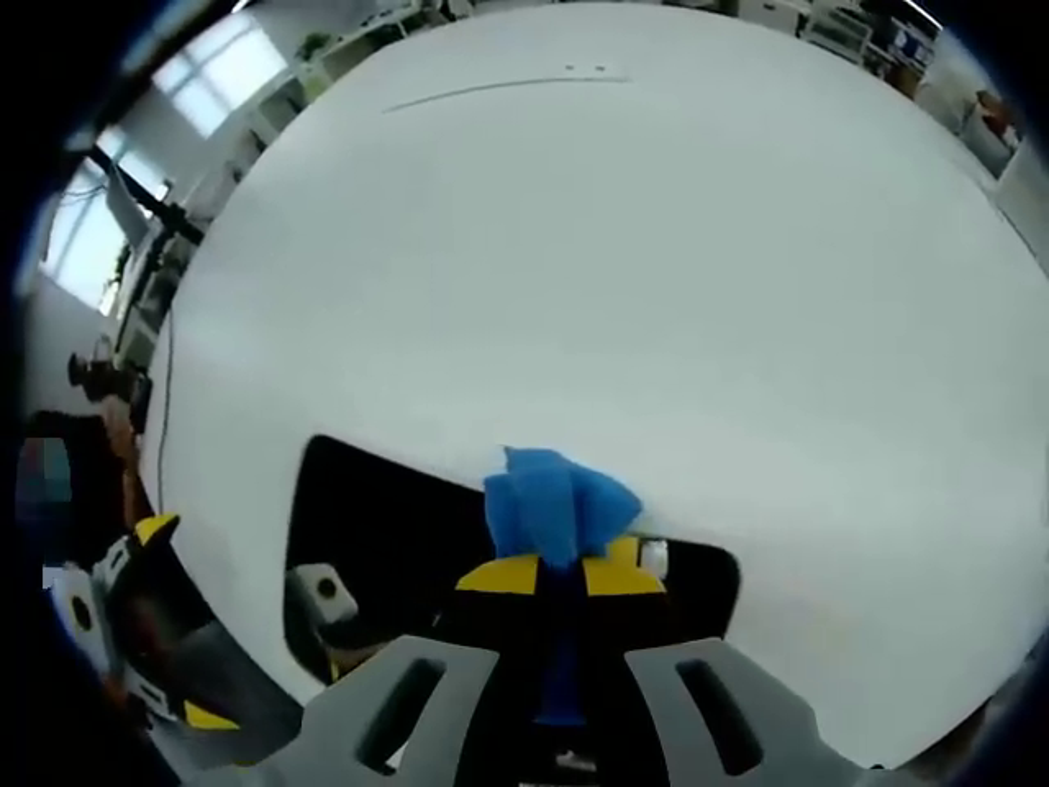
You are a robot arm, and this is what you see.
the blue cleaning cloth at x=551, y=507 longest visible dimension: 0.05 m.
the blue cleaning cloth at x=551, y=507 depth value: 0.11 m.
